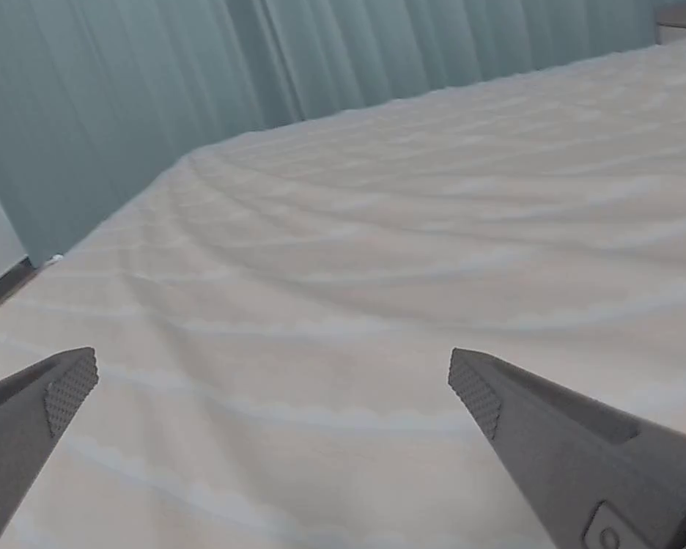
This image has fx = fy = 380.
please estimate depth for the point at (256, 516)
[centimetres] Digits only. -> 20.2
How distant is the point at (445, 102) from the point at (146, 225), in centimetres? Digits only. -> 66.6
Which one is farther, camera-wise: the point at (445, 102) or the point at (146, 225)? -> point at (445, 102)
Please report the distance between the lens and the point at (305, 107). [centimetres] Digits only. -> 113.0
What distance is the point at (213, 56) from the camera at, in centimetres? Digits only. -> 102.2
From the camera's point of view, is the point at (574, 228) or the point at (309, 63) farther away? -> point at (309, 63)
How far apart, point to point, are the point at (305, 107) and the point at (213, 56), in centimetres? Digits only. -> 34.8
Using depth, how far is the point at (256, 516) from the point at (309, 63), in centimetres? Digits only. -> 115.1
